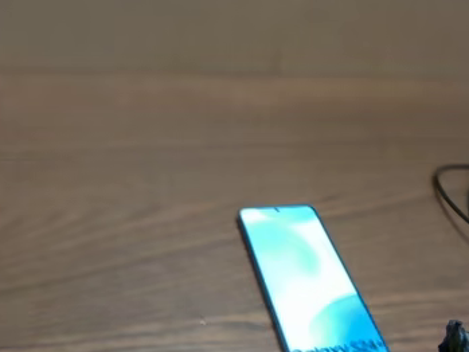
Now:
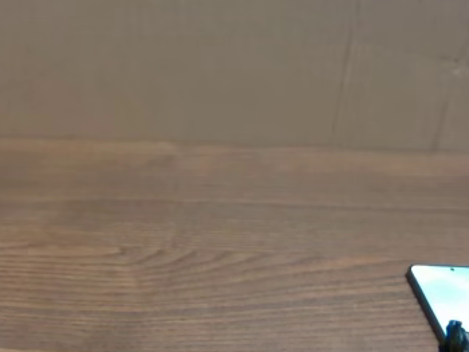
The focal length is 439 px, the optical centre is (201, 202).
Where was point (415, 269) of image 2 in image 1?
[244, 213]
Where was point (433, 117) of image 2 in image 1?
[272, 42]
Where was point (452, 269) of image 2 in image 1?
[277, 210]
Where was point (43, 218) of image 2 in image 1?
out of view
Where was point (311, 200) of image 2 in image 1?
[150, 141]
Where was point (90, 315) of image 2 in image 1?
out of view
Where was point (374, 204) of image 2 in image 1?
[212, 142]
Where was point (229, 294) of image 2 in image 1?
[59, 264]
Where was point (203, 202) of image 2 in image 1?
[32, 151]
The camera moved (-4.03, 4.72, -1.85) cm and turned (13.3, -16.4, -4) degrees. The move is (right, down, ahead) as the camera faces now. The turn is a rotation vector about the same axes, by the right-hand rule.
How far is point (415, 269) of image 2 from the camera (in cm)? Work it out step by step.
Match in image 1: (244, 213)
Lens distortion: small
Without the rotation = (244, 213) rotated by (-13.3, 16.4, 4) degrees = (378, 331)
Parallax in y = 331 - 269 = 62 px
Pixels from centre = 331 - 202 = 129 px
Depth = (focal length * move down - pixels from centre * move ahead) / parallax = (439 * 4.72 - 129 * (-1.85)) / 62 = (2072.08 - (-238.65)) / 62 = 2310.73 / 62 = 37.3 cm
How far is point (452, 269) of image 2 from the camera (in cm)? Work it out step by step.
Match in image 1: (277, 210)
Lens distortion: small
Without the rotation = (277, 210) rotated by (-13.3, 16.4, 4) degrees = (418, 332)
Parallax in y = 332 - 269 = 63 px
Pixels from centre = 332 - 202 = 130 px
Depth = (focal length * move down - pixels from centre * move ahead) / parallax = (439 * 4.72 - 130 * (-1.85)) / 63 = (2072.08 - (-240.5)) / 63 = 2312.58 / 63 = 36.7 cm
